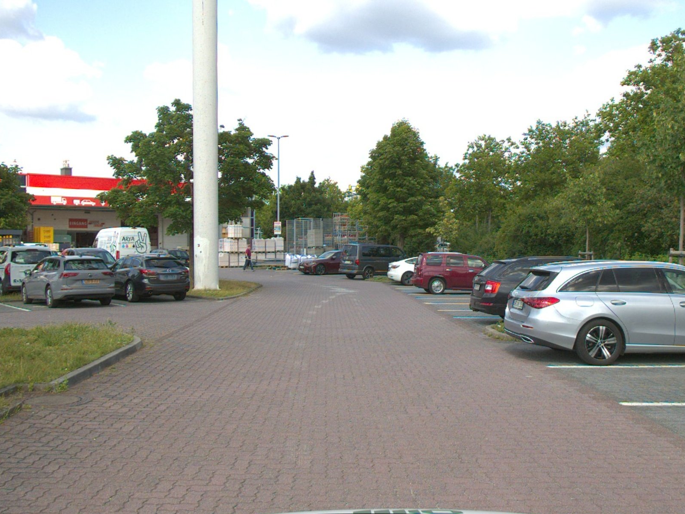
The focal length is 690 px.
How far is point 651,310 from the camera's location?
32.2 ft

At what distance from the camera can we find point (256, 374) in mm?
8920

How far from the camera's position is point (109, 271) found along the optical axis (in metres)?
20.5

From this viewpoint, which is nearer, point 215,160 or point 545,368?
point 545,368

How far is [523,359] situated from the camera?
10353 mm

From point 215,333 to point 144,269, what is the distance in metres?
9.38

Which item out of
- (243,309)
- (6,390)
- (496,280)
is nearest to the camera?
(6,390)

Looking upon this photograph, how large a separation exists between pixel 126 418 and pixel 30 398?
1.49 meters

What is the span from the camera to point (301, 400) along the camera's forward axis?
7366 mm

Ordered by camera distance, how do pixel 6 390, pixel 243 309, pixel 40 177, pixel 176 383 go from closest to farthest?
pixel 6 390, pixel 176 383, pixel 243 309, pixel 40 177

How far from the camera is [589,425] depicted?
6.33 metres

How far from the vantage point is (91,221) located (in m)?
79.8

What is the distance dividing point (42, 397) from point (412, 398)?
390 cm

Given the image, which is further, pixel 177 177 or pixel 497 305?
pixel 177 177

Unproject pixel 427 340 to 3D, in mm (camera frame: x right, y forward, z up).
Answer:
(1548, 12612, -1456)

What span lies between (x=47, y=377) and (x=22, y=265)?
1866 cm

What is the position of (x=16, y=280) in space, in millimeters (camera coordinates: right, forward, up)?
(-11438, 24758, -800)

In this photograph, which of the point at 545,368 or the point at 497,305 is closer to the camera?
the point at 545,368

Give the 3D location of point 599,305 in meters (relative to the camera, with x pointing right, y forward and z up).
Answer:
(3.69, 9.78, -0.67)

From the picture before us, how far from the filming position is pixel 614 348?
32.4ft

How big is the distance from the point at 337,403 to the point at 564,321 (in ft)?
13.7

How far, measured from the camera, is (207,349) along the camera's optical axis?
11258 mm

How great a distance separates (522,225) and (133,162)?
21.8 metres
